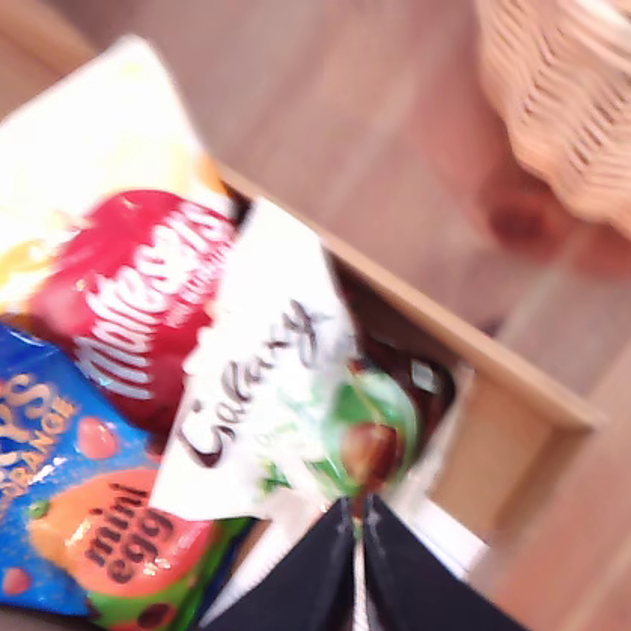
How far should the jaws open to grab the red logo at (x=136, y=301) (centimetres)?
The breadth of the red logo at (x=136, y=301) is about 5.7 centimetres.

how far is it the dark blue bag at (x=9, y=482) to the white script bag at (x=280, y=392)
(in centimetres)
The real-world distance between the dark blue bag at (x=9, y=482) and the white script bag at (x=280, y=392) is approximately 11.1 centimetres.

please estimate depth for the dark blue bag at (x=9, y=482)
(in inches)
In camera coordinates, the dark blue bag at (x=9, y=482) has a depth of 10.3 inches.

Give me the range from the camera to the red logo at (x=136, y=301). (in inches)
The red logo at (x=136, y=301) lies at roughly 10.0 inches from the camera.

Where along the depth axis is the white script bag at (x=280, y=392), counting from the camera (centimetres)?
The depth of the white script bag at (x=280, y=392) is 24.7 centimetres.

